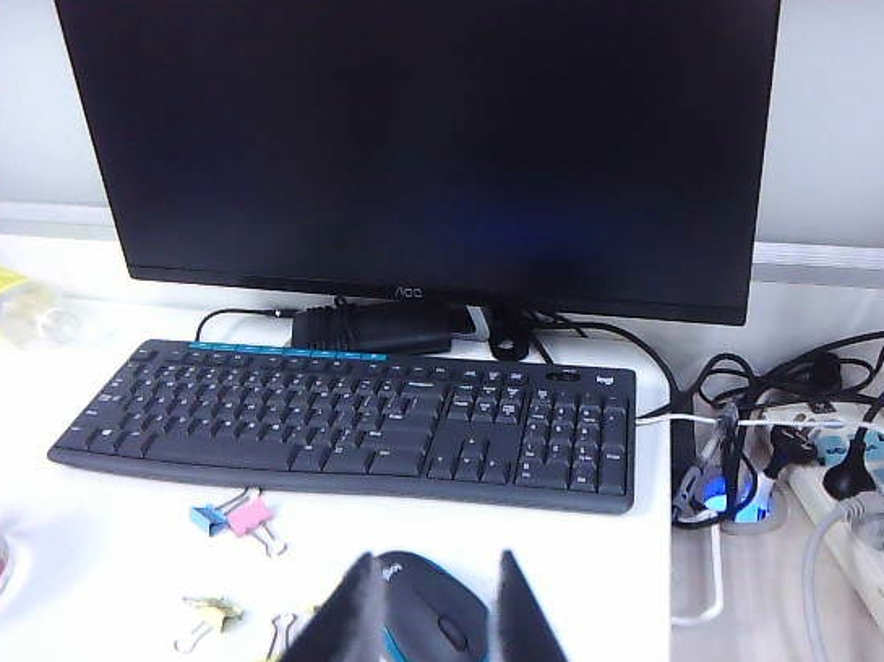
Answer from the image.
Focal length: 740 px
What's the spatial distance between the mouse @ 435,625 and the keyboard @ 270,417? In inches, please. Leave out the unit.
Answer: 9.4
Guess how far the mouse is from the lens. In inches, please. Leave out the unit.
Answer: 15.8
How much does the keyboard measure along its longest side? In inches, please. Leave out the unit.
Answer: 17.1
